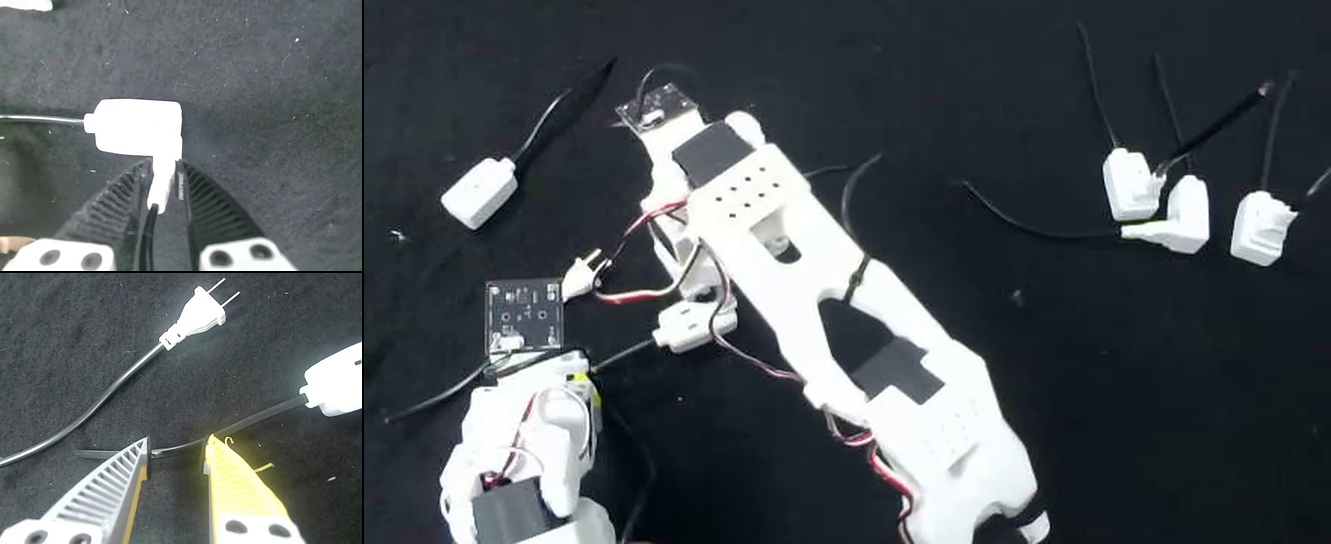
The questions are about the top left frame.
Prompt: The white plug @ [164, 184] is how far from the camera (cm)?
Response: about 12.7 centimetres

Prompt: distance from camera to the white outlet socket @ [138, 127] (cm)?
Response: about 14.4 centimetres

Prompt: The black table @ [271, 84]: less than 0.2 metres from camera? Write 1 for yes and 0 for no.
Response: 1

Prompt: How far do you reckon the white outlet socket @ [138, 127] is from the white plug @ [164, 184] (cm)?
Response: about 3.7 centimetres

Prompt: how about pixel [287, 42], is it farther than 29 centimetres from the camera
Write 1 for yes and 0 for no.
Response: 0

